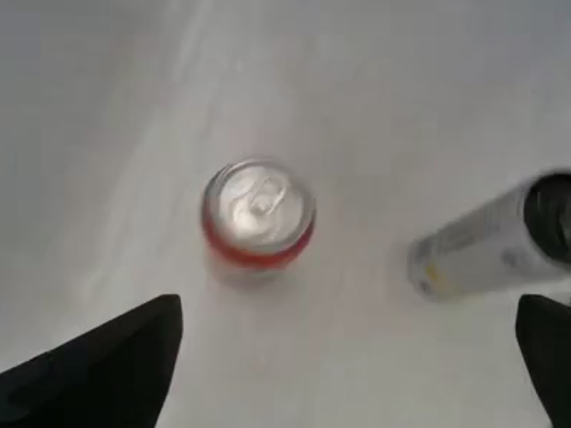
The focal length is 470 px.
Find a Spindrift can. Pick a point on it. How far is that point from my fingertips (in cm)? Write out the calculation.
Where the fingertips would meet: at (345, 314), depth ≈ 11.0 cm
Spindrift can: at (538, 235), depth ≈ 24.1 cm
Forward = object depth - fingertip depth = 24.1 - 11.0 = 13.1 cm
Right of the fingertips ≈ 11.2 cm
Down from the fingertips ≈ -1.8 cm
Distance = sqrt(forward^2 + right^2 + down^2) = sqrt(13.1^2 + 11.2^2 + (-1.8)^2) = 17.3 cm
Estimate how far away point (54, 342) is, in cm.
33.2
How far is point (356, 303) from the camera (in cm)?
37.7
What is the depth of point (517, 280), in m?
0.274
